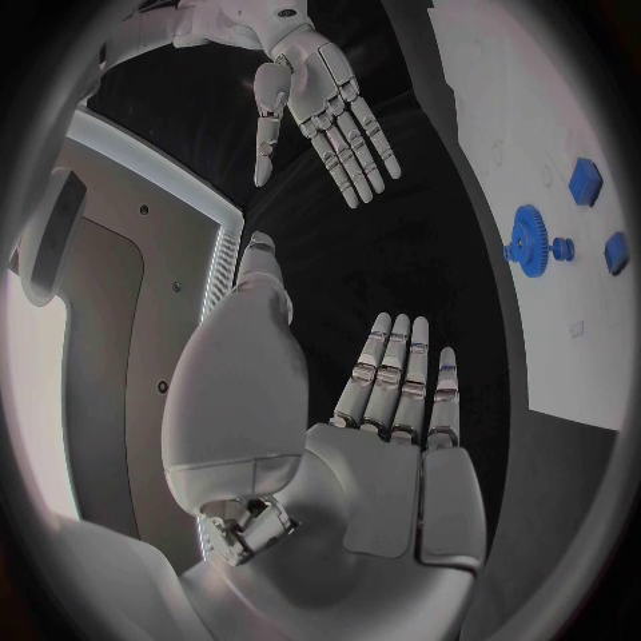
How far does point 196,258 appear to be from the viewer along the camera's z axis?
1.163 m

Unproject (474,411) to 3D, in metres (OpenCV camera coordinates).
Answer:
(0.386, 0.185, 0.353)

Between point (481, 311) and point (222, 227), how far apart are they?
1675mm

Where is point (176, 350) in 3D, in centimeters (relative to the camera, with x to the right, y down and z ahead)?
(-101.7, 16.3, 103.3)

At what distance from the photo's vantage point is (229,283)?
135.0cm

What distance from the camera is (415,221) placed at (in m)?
0.527

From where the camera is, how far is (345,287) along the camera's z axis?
0.685m

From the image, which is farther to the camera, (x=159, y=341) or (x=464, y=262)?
(x=159, y=341)

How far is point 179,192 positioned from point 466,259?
1781 millimetres

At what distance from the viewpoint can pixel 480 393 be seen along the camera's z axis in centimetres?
35.5

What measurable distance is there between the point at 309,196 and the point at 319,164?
0.633 feet

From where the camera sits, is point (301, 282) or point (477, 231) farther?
point (301, 282)

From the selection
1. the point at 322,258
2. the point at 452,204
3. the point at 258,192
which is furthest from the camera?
the point at 258,192

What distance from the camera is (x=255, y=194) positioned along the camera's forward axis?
54.45 inches

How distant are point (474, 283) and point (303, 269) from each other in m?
0.693

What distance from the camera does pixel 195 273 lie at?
45.52 inches

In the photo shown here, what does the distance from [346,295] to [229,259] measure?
45.09 inches

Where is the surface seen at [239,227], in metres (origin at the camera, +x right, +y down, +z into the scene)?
(-0.740, -0.664, 1.452)

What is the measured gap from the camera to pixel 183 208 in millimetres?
1085

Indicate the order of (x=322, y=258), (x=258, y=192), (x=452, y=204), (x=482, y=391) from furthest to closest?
(x=258, y=192) → (x=322, y=258) → (x=452, y=204) → (x=482, y=391)

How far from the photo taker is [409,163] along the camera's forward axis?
56.5cm

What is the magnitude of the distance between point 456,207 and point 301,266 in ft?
2.225

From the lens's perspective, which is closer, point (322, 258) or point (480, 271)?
point (480, 271)
